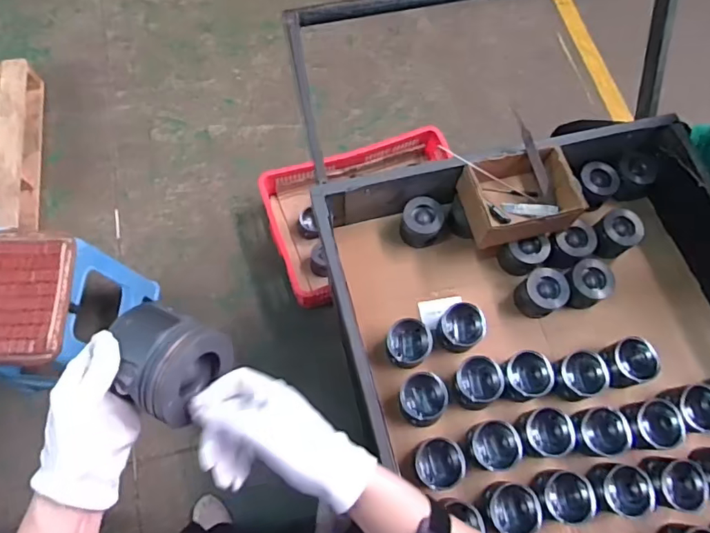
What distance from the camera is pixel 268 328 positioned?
155.9 cm

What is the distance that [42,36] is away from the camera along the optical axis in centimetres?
187.9

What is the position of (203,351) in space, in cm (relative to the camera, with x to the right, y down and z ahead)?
(-12.8, 7.2, 42.7)

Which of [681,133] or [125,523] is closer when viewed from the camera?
[681,133]

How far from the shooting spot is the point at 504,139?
1750 millimetres

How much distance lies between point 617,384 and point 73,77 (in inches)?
77.46

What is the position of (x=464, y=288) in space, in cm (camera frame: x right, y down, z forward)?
(22.5, 4.6, 104.5)

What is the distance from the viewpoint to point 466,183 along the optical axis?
989 mm

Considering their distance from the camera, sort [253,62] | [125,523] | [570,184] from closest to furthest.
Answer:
[570,184] < [125,523] < [253,62]

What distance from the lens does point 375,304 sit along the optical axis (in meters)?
1.071

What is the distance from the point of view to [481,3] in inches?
73.54

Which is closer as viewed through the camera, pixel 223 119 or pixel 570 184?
pixel 570 184

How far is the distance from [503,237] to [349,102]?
1.034 meters

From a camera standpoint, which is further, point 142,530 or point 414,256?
point 142,530

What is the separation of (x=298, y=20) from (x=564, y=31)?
4.755 feet

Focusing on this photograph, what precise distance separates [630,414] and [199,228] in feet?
4.277

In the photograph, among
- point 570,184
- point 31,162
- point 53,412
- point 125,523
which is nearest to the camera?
point 53,412

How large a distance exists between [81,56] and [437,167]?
1557mm

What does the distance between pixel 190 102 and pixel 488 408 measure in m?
1.471

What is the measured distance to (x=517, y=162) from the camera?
0.997 metres

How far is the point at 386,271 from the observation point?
106.7 centimetres

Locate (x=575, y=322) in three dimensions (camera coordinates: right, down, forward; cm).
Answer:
(44.2, 11.3, 102.5)

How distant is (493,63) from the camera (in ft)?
6.145
